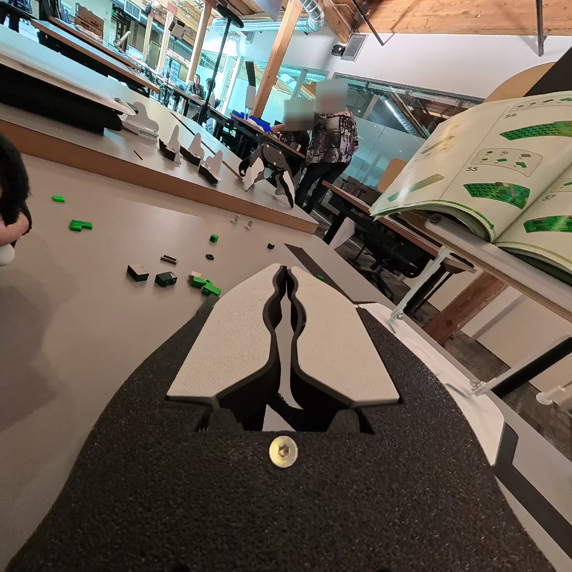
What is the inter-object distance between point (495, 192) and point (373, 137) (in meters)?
4.959

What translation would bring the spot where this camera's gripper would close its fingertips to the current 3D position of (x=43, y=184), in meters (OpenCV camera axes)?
(-0.267, -0.102, 0.121)

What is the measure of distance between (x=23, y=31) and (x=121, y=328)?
4923 mm

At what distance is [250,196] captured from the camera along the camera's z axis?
1.755 ft

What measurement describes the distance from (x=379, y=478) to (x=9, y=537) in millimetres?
135

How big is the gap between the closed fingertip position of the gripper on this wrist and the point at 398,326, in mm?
316

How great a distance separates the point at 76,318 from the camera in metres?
0.162

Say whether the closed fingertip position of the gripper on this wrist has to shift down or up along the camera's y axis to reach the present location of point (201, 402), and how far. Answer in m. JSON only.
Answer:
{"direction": "down", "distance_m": 0.040}

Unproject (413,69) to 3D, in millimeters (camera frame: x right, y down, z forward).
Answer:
(1984, -3361, 3721)

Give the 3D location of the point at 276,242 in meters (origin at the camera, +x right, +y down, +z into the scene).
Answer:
(-0.018, -0.084, 0.464)

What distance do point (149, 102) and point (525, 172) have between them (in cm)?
137.4

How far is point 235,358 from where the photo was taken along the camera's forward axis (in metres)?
0.074

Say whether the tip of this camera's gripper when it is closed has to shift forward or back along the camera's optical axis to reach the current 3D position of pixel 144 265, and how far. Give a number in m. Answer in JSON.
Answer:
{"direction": "forward", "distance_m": 0.093}

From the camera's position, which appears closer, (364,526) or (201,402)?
(364,526)

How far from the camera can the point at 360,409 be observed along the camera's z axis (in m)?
0.062

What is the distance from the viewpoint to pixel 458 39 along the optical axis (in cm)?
328.2

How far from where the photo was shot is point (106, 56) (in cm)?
204.1

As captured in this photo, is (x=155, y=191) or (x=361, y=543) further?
(x=155, y=191)

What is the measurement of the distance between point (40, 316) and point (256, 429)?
15.6 cm

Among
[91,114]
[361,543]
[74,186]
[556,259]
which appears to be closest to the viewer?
[361,543]

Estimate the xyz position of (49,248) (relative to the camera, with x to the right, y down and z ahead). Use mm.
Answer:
(-195, -31, 198)

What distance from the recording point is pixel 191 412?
60mm

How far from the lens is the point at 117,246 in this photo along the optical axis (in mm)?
239

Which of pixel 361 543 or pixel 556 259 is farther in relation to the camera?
pixel 556 259

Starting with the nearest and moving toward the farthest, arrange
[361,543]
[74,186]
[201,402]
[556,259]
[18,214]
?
[361,543]
[201,402]
[18,214]
[556,259]
[74,186]

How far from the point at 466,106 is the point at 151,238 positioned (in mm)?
4646

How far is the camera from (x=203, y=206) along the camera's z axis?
43.9 cm
